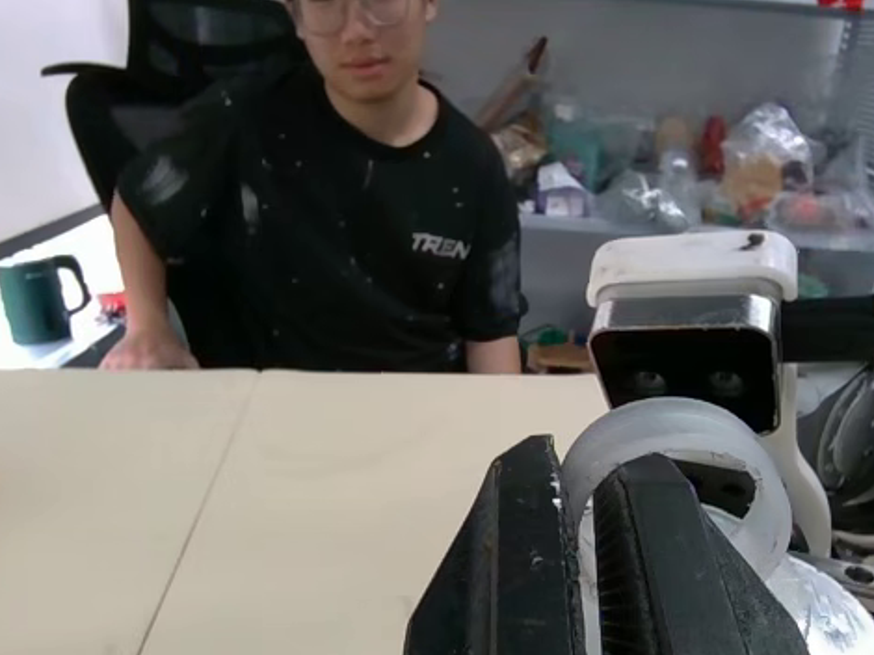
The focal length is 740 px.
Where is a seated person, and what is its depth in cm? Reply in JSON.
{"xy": [352, 177], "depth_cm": 88.6}
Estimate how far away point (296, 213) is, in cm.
89.3
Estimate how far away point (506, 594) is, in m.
0.067
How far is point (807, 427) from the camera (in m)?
0.257
